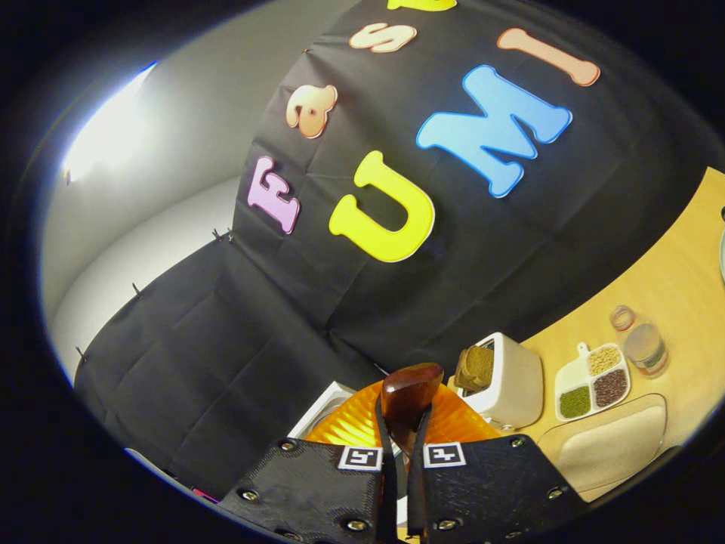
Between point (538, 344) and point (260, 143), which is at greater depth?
point (260, 143)
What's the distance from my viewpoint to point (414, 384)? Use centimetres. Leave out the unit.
9.1
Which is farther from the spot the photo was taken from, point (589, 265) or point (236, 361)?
point (236, 361)
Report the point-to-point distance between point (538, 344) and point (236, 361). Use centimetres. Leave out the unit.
116.8
